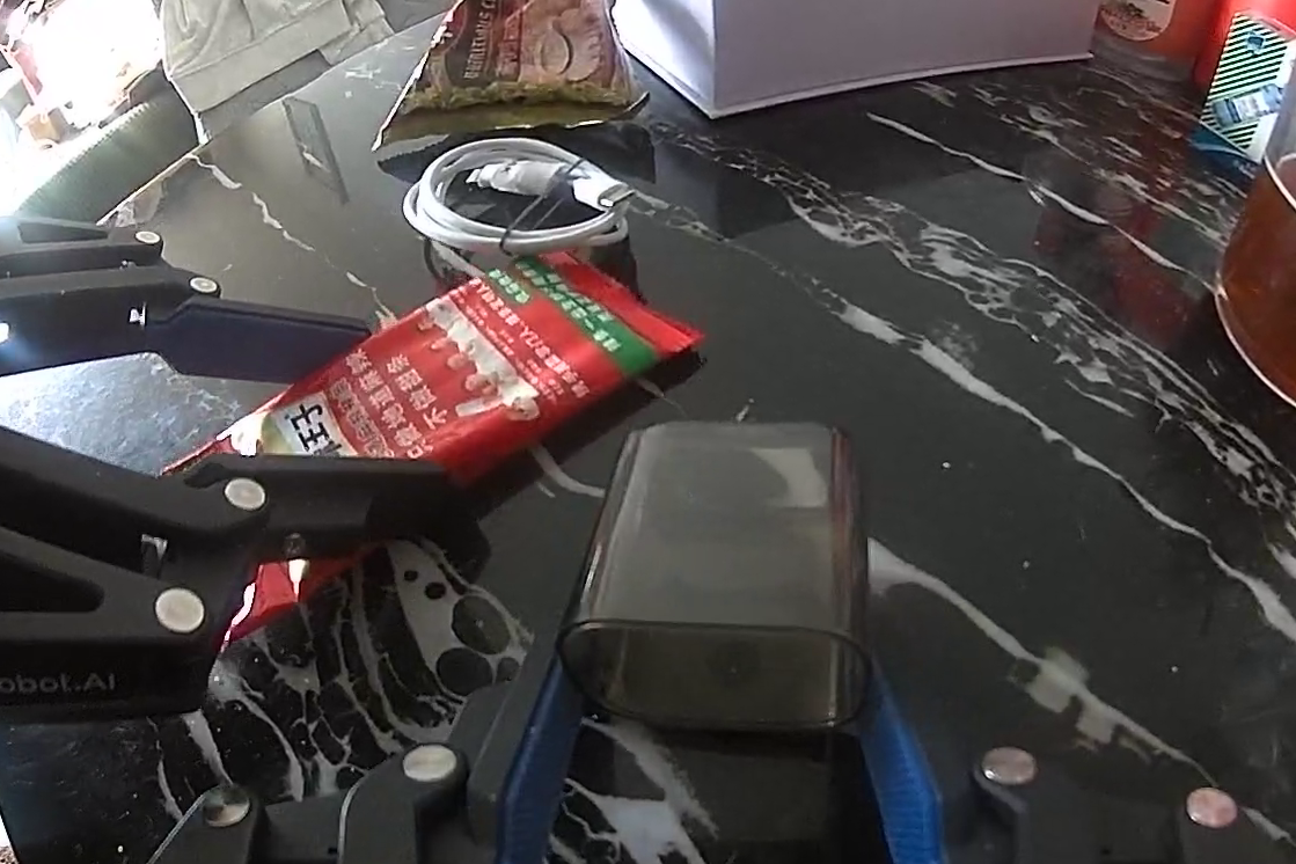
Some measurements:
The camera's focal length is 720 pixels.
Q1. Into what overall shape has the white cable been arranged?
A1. A round coil

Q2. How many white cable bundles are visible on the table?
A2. One

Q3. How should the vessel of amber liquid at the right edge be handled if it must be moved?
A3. Keep it upright to avoid spilling

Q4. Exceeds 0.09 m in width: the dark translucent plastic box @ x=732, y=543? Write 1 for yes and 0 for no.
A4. 0

